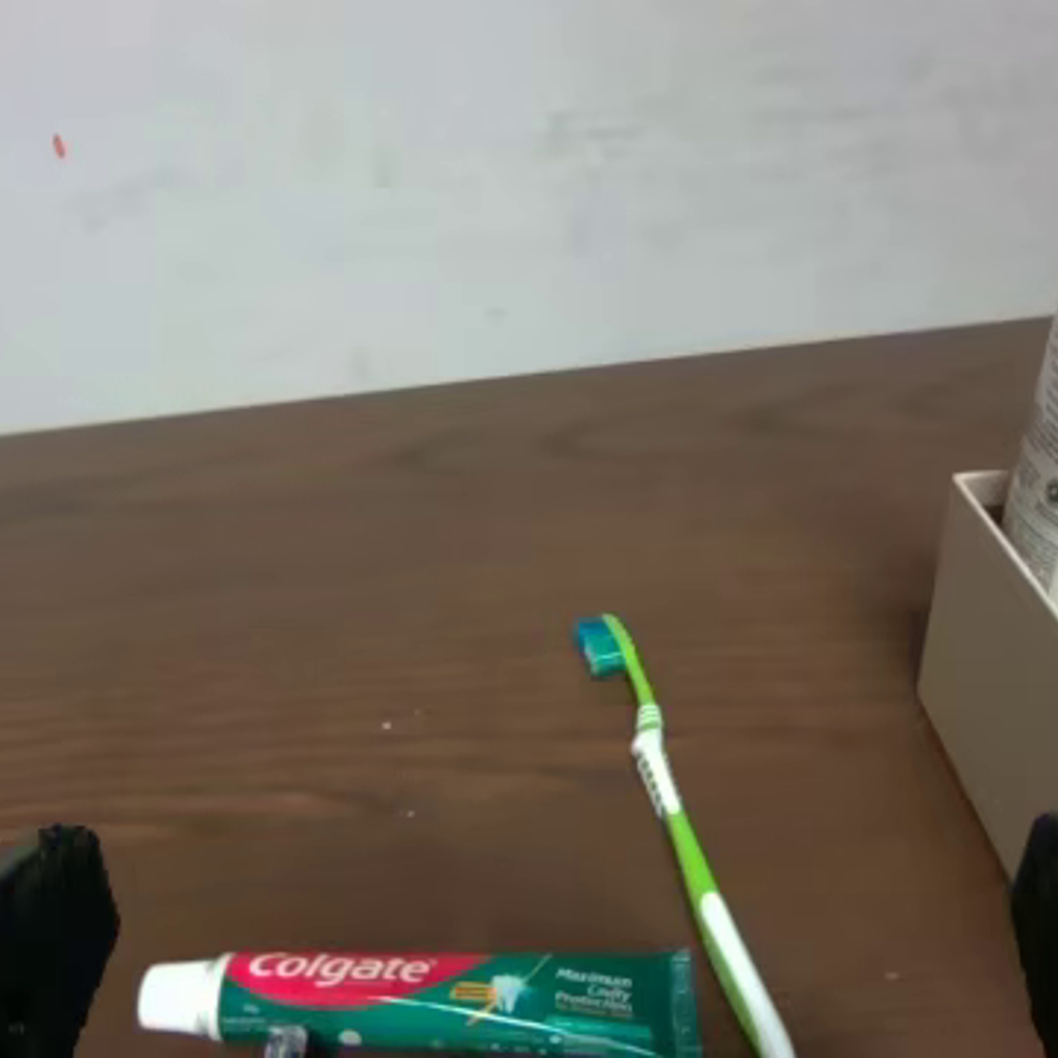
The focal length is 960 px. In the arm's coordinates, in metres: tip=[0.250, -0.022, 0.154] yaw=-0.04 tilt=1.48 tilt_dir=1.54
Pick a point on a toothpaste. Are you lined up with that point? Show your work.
Toothpaste: at (527, 1003)
Going straight down, the gripper lands: below the picture
Error right in the picture ≈ -0.012 m
Error up in the picture ≈ 0.081 m
Picture right, in the arm's axes = (cos(yaw), sin(yaw)) = (cos(-0.04), sin(-0.04)) = (0.999, -0.040)
Picture up, in the arm's axes = (-sin(yaw), cos(yaw)) = (0.040, 0.999)
Move = error right · picture right + error up · picture up = -0.012 · (0.999, -0.040) + 0.081 · (0.040, 0.999) = (-0.009, 0.081) m
New position = tip + move = (0.250, -0.022) + (-0.009, 0.081) = (0.241, 0.059) m
Length of the move = √((-0.009)² + 0.081²) = 0.081 m
Lined up (within 0.02 m)? 0.081 ≥ 0.02, so no
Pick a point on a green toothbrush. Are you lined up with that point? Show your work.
Green toothbrush: at (606, 645)
Going straight down, the gripper lands: below the picture
Error right in the picture ≈ 0.016 m
Error up in the picture ≈ 0.233 m
Picture right, in the arm's axes = (cos(yaw), sin(yaw)) = (cos(-0.04), sin(-0.04)) = (0.999, -0.040)
Picture up, in the arm's axes = (-sin(yaw), cos(yaw)) = (0.040, 0.999)
Move = error right · picture right + error up · picture up = 0.016 · (0.999, -0.040) + 0.233 · (0.040, 0.999) = (0.025, 0.232) m
New position = tip + move = (0.250, -0.022) + (0.025, 0.232) = (0.275, 0.210) m
Length of the move = √(0.025² + 0.232²) = 0.233 m
Lined up (within 0.02 m)? 0.233 ≥ 0.02, so no
